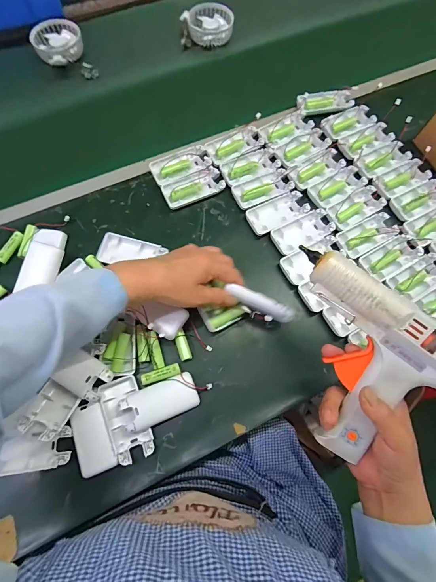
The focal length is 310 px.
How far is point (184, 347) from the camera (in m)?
0.403
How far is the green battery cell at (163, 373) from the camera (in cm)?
39.7
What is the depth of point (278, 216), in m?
0.471
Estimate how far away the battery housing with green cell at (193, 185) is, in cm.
48.6
